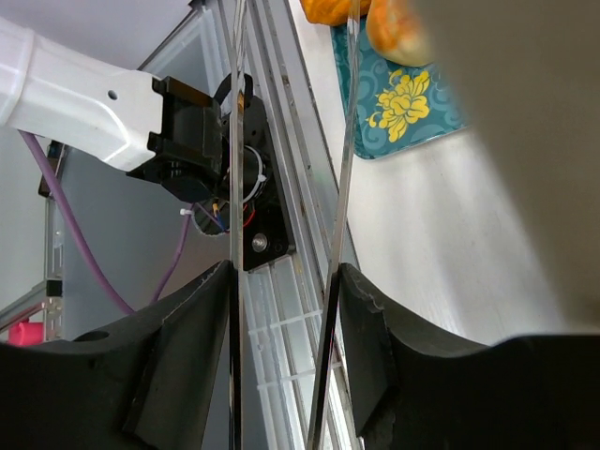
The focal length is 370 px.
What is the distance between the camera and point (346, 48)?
0.37 metres

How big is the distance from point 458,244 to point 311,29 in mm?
285

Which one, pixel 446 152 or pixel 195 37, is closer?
pixel 446 152

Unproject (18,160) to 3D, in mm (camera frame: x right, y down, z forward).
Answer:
(-642, -159, 826)

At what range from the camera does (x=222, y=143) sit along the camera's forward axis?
361 mm

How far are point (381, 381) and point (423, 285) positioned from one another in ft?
0.76

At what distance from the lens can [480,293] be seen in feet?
0.87

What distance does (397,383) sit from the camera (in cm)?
6.2

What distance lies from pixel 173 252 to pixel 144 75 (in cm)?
26.1

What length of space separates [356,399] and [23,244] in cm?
87.6

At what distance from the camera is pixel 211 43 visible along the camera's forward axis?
0.51 meters

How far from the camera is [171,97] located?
0.29 metres

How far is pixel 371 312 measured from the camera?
0.09 m

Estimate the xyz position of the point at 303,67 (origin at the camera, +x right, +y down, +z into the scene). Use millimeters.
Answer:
(3, -186, 419)

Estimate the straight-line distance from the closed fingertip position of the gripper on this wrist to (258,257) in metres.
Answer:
0.24

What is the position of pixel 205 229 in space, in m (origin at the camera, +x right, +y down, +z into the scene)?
(-0.115, -0.002, 0.448)

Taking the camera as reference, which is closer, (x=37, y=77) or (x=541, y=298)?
(x=37, y=77)

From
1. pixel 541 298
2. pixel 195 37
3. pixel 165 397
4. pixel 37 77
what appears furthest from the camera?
pixel 195 37

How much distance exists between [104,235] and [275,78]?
38.3cm

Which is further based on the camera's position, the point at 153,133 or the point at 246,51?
the point at 246,51

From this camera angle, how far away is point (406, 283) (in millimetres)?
299

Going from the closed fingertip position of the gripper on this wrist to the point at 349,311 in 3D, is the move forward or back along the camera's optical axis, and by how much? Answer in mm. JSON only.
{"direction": "back", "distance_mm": 32}

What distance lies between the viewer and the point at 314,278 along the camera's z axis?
358 mm

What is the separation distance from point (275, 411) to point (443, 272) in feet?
0.69

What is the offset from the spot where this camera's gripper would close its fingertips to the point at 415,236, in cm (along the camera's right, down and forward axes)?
(10.1, -1.1, 15.1)

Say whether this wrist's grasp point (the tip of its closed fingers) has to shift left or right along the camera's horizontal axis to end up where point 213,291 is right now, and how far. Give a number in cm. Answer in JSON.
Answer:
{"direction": "left", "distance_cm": 2.1}

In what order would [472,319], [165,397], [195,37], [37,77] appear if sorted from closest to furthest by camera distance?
[165,397] → [37,77] → [472,319] → [195,37]
